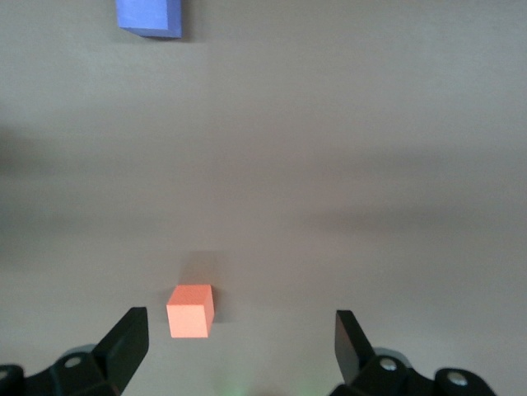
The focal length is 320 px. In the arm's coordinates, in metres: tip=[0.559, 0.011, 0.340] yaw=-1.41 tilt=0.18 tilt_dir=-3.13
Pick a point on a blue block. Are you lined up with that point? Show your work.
Blue block: at (149, 18)
Going straight down, the gripper lands at: (261, 172)
Offset right in the picture ~ -0.126 m
Offset up in the picture ~ 0.201 m
Picture right, in the arm's axes = (cos(yaw), sin(yaw)) = (cos(-1.41), sin(-1.41)) = (0.160, -0.987)
Picture up, in the arm's axes = (-sin(yaw), cos(yaw)) = (0.987, 0.160)
Move = offset right * picture right + offset up * picture up = -0.126 * (0.160, -0.987) + 0.201 * (0.987, 0.160) = (0.178, 0.157) m
Goal = tip + move = (0.559, 0.011) + (0.178, 0.157) = (0.737, 0.168) m
Distance to move = sqrt(0.178**2 + 0.157**2) = 0.237 m
Lined up (within 0.02 m)? 0.237 >= 0.02, so no
